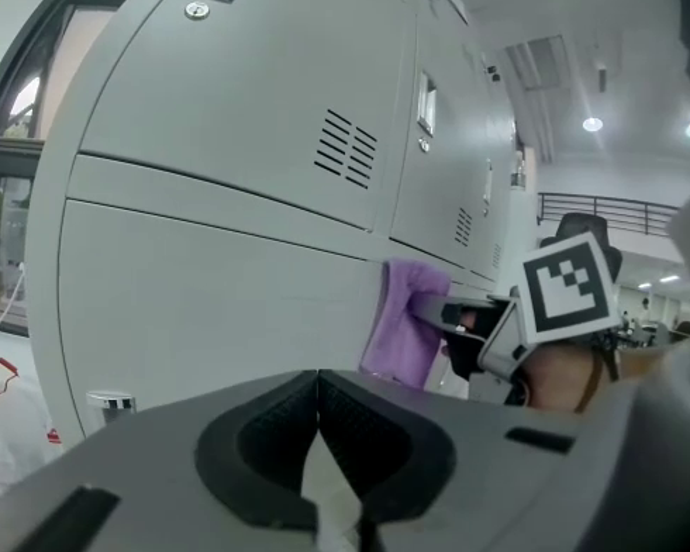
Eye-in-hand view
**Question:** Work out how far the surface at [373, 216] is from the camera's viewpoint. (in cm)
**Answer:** Around 22.6 cm.

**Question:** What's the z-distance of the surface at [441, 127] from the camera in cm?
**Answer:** Maybe 28.8 cm.

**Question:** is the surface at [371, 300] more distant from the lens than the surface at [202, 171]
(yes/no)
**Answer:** yes

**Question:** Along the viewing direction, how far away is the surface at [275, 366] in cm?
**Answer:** The camera is 18.7 cm from the surface at [275, 366].

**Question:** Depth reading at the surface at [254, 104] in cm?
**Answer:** Roughly 12.6 cm.

